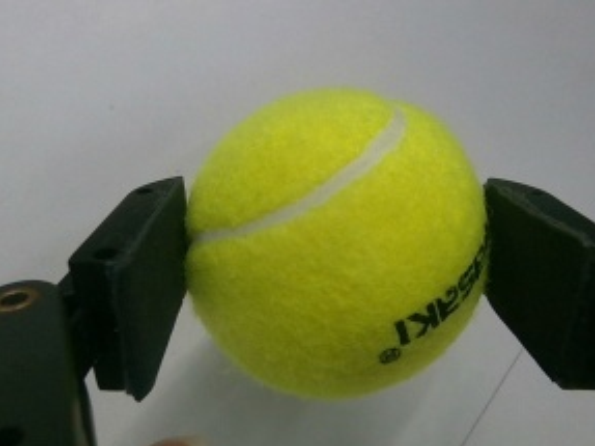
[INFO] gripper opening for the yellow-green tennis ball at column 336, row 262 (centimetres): 5.3
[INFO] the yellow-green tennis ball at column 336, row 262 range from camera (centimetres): 6.7
